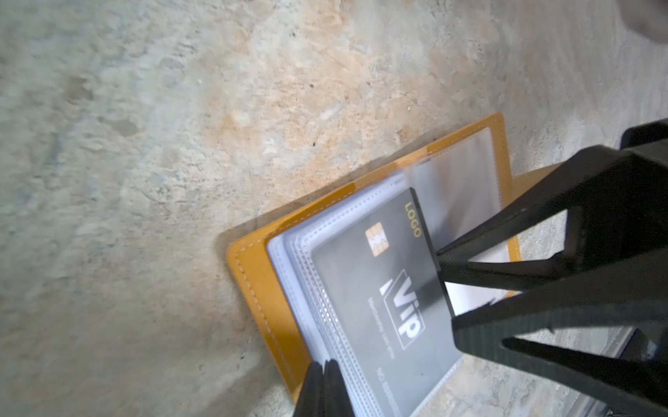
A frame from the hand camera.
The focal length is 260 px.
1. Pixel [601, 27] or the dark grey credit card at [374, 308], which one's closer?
Going with the dark grey credit card at [374, 308].
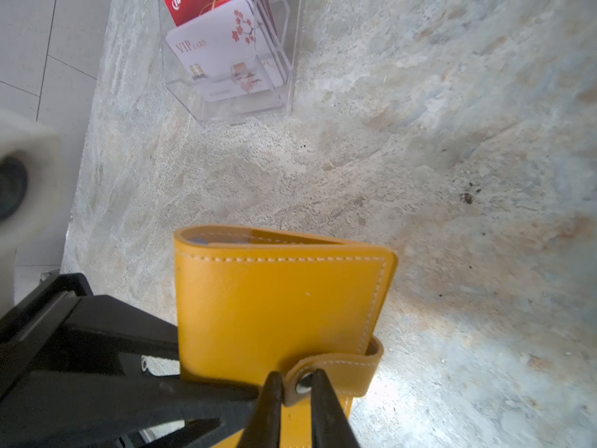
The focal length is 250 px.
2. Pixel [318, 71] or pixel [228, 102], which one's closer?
Going with pixel [318, 71].
